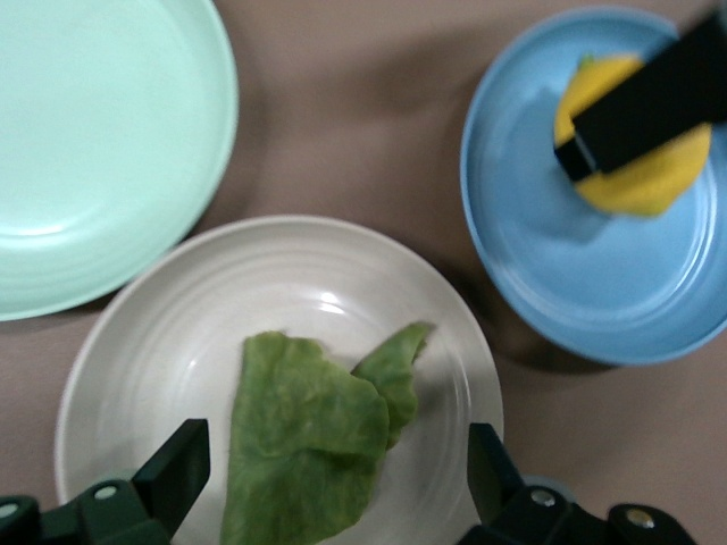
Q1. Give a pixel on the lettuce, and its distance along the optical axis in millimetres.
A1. (312, 436), 201 mm

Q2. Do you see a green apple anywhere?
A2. nope

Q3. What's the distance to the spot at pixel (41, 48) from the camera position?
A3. 207 mm

